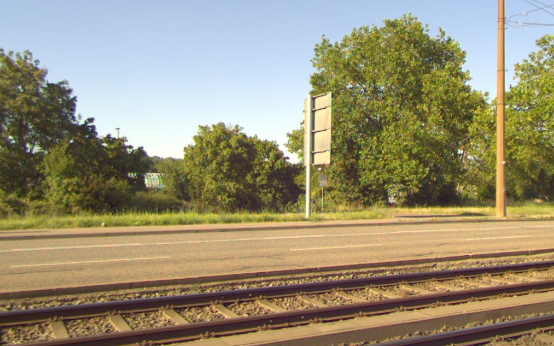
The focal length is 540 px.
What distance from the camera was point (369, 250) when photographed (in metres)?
12.0

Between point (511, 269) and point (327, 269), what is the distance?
3.75 metres

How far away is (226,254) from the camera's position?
11.5 meters

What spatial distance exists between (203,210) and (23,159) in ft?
29.1

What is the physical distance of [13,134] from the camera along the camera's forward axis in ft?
101

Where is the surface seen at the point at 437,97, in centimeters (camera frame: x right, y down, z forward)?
(1249, -564, 4124)

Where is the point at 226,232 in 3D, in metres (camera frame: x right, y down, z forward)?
(-1.55, 1.77, 16.70)

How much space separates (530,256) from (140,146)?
27546mm

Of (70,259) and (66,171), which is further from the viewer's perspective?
(66,171)

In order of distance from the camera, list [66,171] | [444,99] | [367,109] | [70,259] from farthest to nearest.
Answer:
1. [367,109]
2. [444,99]
3. [66,171]
4. [70,259]

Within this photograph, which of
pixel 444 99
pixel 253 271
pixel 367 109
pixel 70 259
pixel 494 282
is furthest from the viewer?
pixel 367 109

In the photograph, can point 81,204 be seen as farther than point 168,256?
Yes

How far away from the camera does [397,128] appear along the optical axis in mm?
43370

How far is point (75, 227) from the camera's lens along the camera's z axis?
17297mm

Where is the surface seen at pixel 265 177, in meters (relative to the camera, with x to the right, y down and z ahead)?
(-1.05, 0.38, 51.50)

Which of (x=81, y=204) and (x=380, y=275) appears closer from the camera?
(x=380, y=275)

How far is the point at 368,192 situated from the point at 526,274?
116ft

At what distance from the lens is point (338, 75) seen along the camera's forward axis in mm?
46034

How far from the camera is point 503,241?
13.9m

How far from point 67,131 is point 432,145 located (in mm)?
27589

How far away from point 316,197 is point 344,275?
105 feet

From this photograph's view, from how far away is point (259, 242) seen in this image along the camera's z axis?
1384 cm

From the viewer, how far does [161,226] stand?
18.3m
